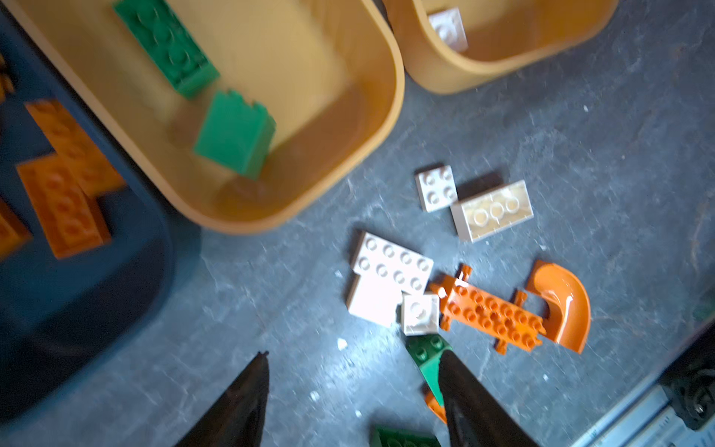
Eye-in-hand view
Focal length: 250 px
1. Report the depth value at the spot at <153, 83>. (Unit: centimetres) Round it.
Roughly 19 cm.
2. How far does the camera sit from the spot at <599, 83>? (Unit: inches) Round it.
Roughly 10 in.
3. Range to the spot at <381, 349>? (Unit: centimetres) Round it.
Roughly 23 cm.
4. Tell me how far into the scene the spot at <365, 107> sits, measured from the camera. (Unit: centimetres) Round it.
21 cm, roughly.
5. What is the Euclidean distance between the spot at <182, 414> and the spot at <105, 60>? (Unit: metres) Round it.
Around 0.26 m.
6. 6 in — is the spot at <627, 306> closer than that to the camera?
no
